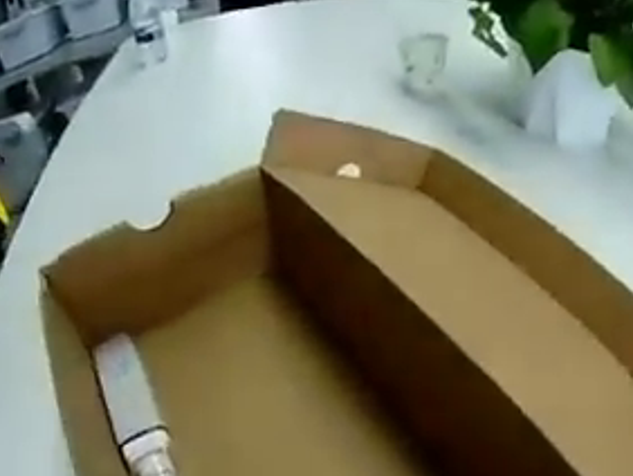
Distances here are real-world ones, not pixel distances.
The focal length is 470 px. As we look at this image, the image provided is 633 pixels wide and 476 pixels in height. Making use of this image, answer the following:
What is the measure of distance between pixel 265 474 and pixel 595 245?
0.331 metres

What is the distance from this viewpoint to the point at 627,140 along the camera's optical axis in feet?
1.821

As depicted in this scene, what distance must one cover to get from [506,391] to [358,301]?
0.103m

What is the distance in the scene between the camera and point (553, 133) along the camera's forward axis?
0.521 m

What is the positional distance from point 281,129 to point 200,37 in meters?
0.963

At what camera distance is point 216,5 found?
74.47 inches

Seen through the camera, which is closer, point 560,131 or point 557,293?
point 557,293

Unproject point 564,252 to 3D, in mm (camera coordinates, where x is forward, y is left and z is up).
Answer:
(288, -163, -1)

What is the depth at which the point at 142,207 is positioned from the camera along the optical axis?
1.500 ft

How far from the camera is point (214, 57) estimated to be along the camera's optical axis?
2.967 ft

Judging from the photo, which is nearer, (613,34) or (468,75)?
(613,34)

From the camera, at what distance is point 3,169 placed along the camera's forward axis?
5.230 ft

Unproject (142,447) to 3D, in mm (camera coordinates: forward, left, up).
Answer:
(213, 90, -102)

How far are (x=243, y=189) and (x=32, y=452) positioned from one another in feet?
0.716

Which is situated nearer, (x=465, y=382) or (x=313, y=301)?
(x=465, y=382)

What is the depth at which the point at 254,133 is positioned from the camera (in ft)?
1.847

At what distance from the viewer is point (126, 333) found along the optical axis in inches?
11.83

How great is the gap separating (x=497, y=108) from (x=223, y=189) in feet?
1.500

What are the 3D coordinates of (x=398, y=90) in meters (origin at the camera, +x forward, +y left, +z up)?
(0.656, -0.112, 0.216)

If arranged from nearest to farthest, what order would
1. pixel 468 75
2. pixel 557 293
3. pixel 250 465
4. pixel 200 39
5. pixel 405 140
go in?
pixel 250 465 < pixel 557 293 < pixel 405 140 < pixel 468 75 < pixel 200 39

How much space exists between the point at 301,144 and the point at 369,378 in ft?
0.519

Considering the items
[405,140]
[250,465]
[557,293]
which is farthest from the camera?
[405,140]

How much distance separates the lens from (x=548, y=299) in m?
0.282
